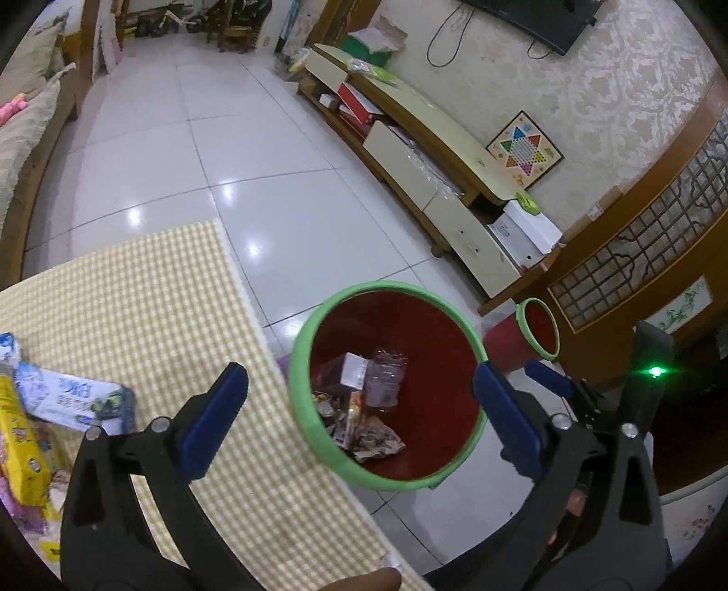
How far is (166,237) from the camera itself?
0.918 ft

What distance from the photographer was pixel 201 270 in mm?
281

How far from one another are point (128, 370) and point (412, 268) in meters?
1.01

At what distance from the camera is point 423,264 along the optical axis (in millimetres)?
1141

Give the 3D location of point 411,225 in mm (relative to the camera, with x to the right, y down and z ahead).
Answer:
(228, -279, 1249)

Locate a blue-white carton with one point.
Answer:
(78, 400)

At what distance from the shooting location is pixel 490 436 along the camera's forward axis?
828mm

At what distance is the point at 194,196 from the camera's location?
0.85 meters

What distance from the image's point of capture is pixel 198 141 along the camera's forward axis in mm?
1005

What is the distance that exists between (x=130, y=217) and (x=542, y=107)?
5.749 feet

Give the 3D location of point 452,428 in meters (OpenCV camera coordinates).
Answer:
(0.121, 0.191, 0.326)

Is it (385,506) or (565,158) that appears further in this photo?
(565,158)

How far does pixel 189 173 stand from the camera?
89.3cm

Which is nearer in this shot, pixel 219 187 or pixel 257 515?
pixel 257 515

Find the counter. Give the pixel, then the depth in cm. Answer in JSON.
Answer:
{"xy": [137, 290], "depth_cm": 23.5}

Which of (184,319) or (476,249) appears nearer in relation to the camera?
(184,319)

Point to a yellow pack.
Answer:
(18, 446)

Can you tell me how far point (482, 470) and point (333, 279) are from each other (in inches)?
33.22

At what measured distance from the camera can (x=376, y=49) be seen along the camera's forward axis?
1.26m

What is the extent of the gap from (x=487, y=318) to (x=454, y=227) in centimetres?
42.1
